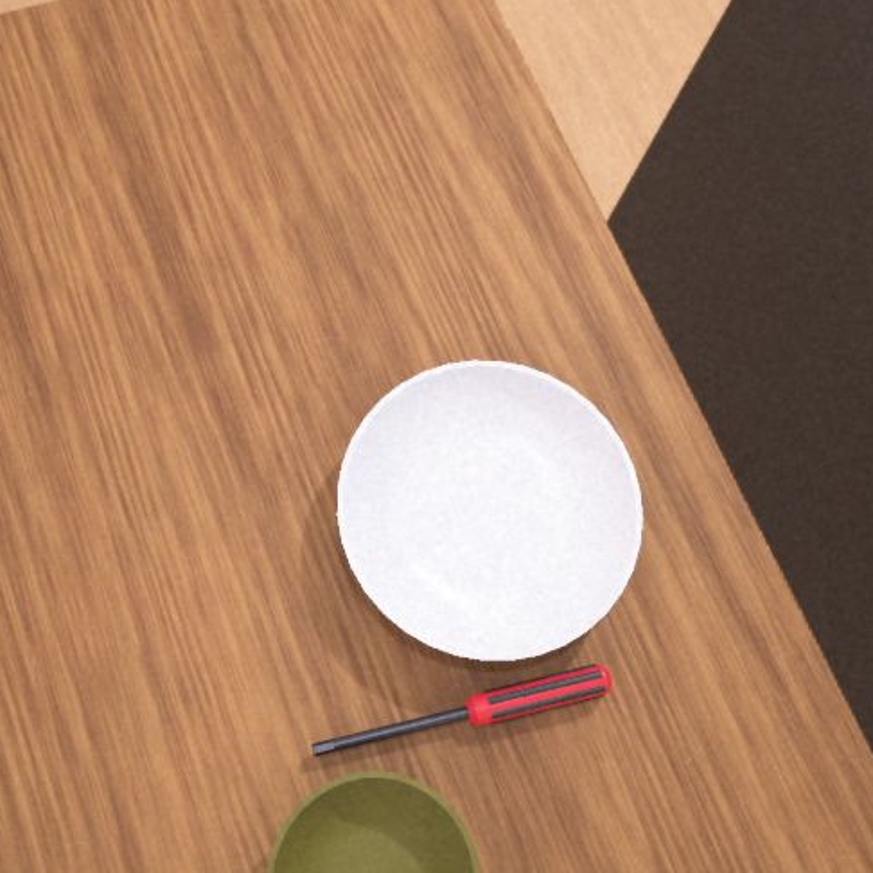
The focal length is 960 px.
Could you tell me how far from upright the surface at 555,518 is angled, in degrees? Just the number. 87
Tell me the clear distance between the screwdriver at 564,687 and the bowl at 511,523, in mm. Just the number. 19
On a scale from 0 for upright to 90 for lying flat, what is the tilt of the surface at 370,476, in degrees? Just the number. 51
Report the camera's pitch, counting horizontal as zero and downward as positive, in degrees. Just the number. 71
